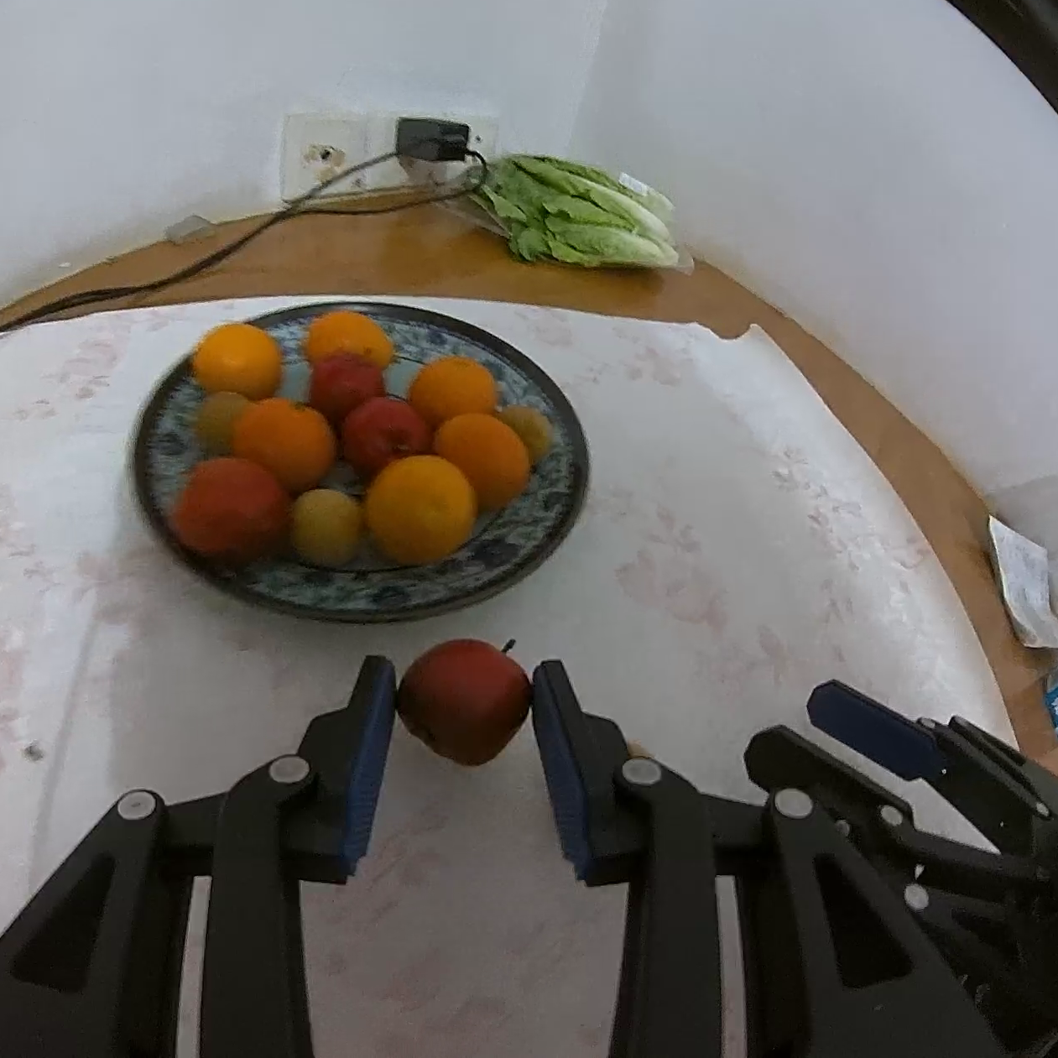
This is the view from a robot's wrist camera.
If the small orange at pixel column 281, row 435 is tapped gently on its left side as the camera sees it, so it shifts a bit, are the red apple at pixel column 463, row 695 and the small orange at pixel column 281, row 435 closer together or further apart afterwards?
closer together
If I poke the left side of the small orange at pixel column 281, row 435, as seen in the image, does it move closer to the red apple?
yes
